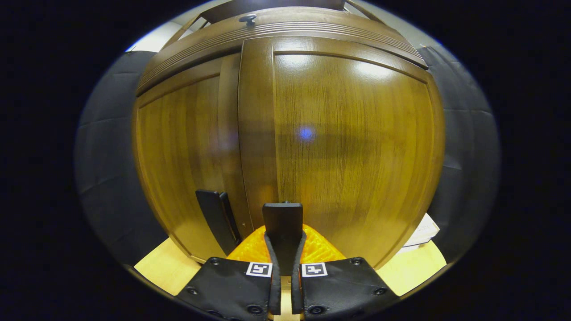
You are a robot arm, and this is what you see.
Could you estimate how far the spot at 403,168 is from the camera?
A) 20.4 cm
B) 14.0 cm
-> B) 14.0 cm
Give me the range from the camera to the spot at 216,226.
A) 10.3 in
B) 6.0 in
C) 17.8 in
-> B) 6.0 in
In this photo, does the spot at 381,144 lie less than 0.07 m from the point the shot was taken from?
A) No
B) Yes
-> A) No
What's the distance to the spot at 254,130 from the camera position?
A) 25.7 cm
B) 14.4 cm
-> B) 14.4 cm
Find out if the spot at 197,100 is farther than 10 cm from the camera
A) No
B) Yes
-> B) Yes
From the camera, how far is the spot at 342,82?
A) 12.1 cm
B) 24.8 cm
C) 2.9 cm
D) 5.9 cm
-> A) 12.1 cm
